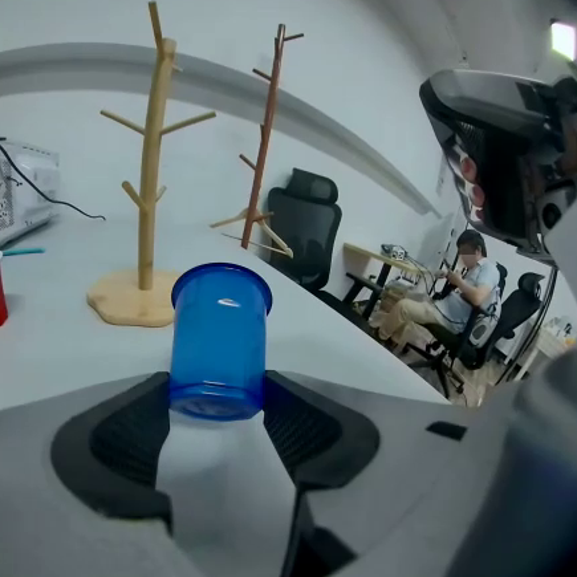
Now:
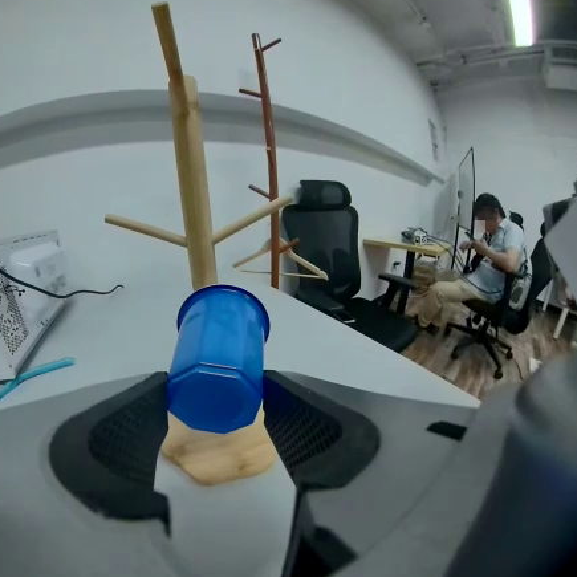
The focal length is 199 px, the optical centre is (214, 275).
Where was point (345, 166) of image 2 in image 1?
[344, 170]
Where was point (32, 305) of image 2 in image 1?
[23, 202]
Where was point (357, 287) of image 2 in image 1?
[325, 280]
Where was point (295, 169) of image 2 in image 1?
[291, 156]
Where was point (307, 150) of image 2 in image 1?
[309, 143]
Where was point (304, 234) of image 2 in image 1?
[283, 215]
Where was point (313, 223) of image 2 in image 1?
[296, 209]
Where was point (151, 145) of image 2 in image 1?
hidden
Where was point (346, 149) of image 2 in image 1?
[348, 153]
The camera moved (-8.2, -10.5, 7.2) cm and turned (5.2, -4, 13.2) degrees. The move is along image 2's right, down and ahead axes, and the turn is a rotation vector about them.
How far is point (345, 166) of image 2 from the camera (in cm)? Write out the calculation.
In image 1: (344, 170)
Lens distortion: too large to triangulate
Depth by eye ~ 114.9 cm
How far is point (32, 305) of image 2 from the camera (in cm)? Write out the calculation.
In image 1: (23, 202)
Lens distortion: too large to triangulate
Depth by eye ~ 35.7 cm
